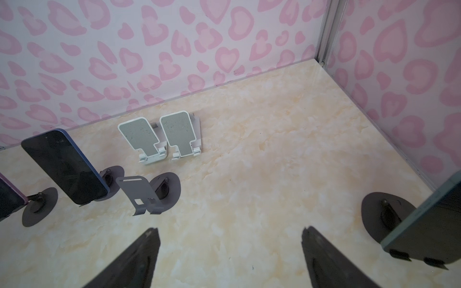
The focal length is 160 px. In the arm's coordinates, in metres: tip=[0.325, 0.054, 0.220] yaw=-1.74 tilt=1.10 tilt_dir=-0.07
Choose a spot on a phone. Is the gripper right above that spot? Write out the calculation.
Phone: pixel (51, 148)
Going straight down, the gripper lands at: (253, 256)
Offset right in the picture ≈ -0.328 m
Offset up in the picture ≈ 0.150 m
Picture right, in the arm's axes = (cos(yaw), sin(yaw)) = (cos(-1.74), sin(-1.74)) = (-0.168, -0.986)
Picture up, in the arm's axes = (-sin(yaw), cos(yaw)) = (0.986, -0.168)
Move = offset right * picture right + offset up * picture up = -0.328 * (-0.168, -0.986) + 0.150 * (0.986, -0.168) = (0.203, 0.298) m
Goal = tip + move = (0.325, 0.054) + (0.203, 0.298) = (0.528, 0.352) m
Length of the move = sqrt(0.203^2 + 0.298^2) = 0.361 m
Lined up (within 0.02 m)? 0.361 >= 0.02, so no
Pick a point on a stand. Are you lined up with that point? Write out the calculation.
Stand: pixel (386, 209)
Going straight down, the gripper lands at: (253, 256)
Offset right in the picture ≈ 0.218 m
Offset up in the picture ≈ 0.054 m
Picture right, in the arm's axes = (cos(yaw), sin(yaw)) = (cos(-1.74), sin(-1.74)) = (-0.168, -0.986)
Picture up, in the arm's axes = (-sin(yaw), cos(yaw)) = (0.986, -0.168)
Move = offset right * picture right + offset up * picture up = 0.218 * (-0.168, -0.986) + 0.054 * (0.986, -0.168) = (0.017, -0.224) m
Goal = tip + move = (0.325, 0.054) + (0.017, -0.224) = (0.342, -0.170) m
Length of the move = sqrt(0.017^2 + (-0.224)^2) = 0.225 m
Lined up (within 0.02 m)? 0.225 >= 0.02, so no
